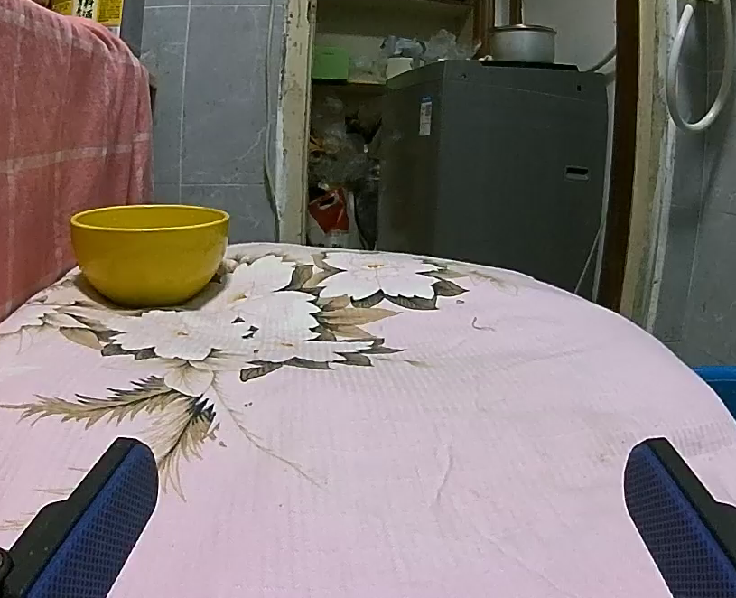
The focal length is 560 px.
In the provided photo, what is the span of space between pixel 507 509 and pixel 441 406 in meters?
0.077

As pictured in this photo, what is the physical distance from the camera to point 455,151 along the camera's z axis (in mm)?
1258

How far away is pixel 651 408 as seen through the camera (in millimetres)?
263

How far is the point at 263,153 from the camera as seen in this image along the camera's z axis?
2.788 feet

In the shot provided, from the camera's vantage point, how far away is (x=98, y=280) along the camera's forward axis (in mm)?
392

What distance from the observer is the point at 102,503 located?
88 millimetres

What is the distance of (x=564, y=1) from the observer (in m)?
1.521

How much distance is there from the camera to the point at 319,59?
1861mm

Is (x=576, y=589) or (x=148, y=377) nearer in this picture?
(x=576, y=589)

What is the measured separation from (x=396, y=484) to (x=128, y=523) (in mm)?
121

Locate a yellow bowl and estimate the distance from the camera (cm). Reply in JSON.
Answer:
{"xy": [150, 255], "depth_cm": 38.3}

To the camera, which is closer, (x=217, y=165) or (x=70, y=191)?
(x=70, y=191)

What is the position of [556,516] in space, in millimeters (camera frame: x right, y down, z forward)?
(67, 79, 181)

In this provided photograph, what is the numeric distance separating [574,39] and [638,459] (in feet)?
5.627

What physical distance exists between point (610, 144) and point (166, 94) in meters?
1.121

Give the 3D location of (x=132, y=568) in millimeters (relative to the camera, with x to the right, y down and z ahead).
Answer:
(-73, 84, 146)

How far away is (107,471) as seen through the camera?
0.095m

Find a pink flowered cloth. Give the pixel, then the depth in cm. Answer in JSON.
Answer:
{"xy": [383, 544], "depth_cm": 16.9}

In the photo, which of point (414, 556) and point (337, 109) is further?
point (337, 109)
